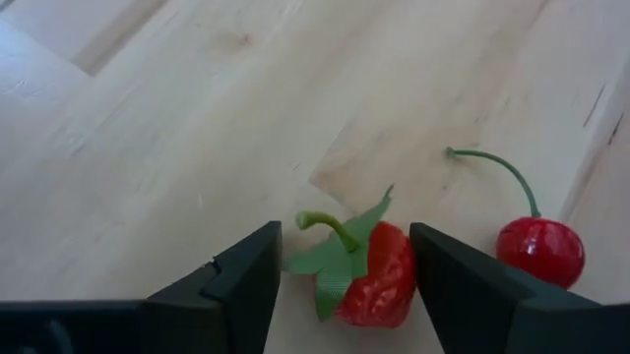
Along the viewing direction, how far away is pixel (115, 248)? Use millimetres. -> 121 mm
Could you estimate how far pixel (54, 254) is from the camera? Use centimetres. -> 11.9 cm
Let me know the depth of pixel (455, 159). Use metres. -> 0.132 m
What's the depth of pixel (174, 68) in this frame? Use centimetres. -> 13.8 cm
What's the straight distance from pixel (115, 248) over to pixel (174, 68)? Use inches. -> 3.1 in
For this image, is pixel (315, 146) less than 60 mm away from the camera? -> no
